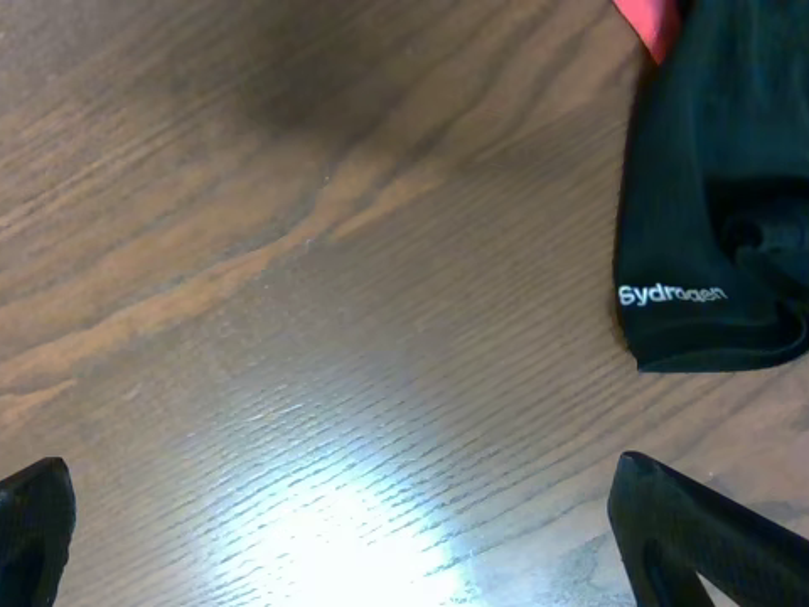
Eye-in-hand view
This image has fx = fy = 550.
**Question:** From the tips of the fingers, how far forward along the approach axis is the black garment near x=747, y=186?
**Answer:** About 16.8 centimetres, forward only.

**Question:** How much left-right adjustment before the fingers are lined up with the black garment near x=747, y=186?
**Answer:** 18.0 centimetres right or so.

